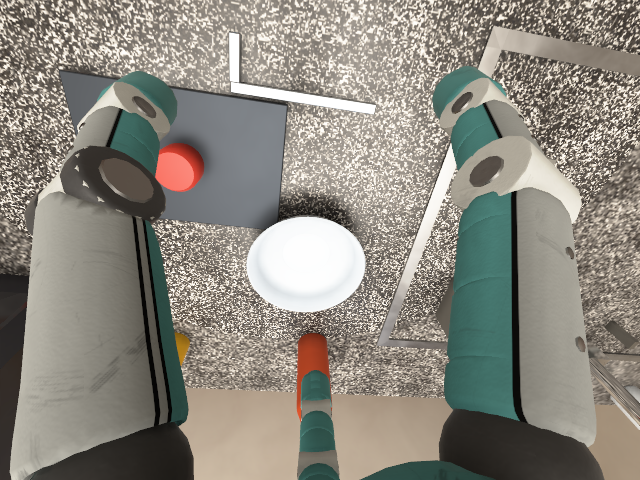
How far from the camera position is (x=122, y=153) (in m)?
0.062

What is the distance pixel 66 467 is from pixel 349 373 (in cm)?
70.2

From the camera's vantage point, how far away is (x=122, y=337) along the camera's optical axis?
4.2 cm

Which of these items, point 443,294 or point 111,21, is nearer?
point 111,21

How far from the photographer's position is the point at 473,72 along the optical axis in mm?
91

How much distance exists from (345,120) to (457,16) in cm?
16.5

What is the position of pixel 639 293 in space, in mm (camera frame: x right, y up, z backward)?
(630, -105, -582)

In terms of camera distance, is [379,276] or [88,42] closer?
[88,42]

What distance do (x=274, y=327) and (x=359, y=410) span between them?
1.740 meters

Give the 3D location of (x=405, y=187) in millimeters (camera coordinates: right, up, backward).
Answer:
(128, 79, -442)

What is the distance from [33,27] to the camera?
0.323 m

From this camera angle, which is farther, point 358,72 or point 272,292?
point 272,292

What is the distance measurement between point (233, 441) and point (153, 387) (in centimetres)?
208.8

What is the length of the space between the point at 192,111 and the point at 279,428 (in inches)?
77.16

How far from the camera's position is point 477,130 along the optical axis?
0.071 meters

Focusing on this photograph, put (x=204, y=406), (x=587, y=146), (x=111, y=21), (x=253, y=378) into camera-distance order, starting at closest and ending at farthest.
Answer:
(x=111, y=21)
(x=587, y=146)
(x=253, y=378)
(x=204, y=406)

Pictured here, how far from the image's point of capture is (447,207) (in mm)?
463

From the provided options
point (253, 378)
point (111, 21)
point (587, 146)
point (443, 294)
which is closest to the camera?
point (111, 21)

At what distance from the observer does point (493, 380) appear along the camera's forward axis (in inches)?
1.58

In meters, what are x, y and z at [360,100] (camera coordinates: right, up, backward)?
(0.052, 0.178, -0.377)

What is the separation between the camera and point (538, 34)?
0.349m

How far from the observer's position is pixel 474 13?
1.101ft

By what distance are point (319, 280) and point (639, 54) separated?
51.7 centimetres
